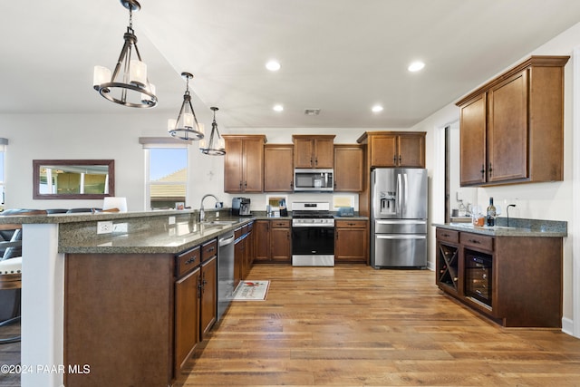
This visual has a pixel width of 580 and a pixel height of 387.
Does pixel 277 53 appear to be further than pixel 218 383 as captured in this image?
Yes

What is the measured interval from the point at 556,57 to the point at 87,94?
588cm

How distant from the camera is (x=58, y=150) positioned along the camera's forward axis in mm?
5027

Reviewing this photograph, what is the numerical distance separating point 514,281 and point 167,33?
382 cm

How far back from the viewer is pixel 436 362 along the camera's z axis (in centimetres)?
177

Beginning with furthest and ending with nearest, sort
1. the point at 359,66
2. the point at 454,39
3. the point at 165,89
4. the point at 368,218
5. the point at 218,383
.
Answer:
the point at 368,218, the point at 165,89, the point at 359,66, the point at 454,39, the point at 218,383

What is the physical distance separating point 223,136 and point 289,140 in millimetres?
1317

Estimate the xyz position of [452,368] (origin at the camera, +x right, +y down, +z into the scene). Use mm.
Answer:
(1103, 1185, 1707)

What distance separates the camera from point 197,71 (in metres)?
2.93

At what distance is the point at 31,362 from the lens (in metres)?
1.36

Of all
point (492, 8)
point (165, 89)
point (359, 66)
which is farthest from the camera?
point (165, 89)

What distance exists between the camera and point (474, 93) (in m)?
2.79

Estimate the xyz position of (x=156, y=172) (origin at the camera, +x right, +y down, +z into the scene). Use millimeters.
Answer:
(-2710, -423, 5105)

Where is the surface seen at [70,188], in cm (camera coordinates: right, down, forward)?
(-436, -9, 500)

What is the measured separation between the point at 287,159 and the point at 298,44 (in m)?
2.56

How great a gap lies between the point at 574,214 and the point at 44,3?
15.6 feet

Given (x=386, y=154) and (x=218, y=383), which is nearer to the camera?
(x=218, y=383)

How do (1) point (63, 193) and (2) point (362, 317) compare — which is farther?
(1) point (63, 193)

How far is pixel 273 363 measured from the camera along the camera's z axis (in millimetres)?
1743

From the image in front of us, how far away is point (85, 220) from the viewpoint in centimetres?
155

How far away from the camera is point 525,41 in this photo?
236 centimetres

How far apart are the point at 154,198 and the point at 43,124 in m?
2.59

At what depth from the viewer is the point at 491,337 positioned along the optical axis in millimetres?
2090
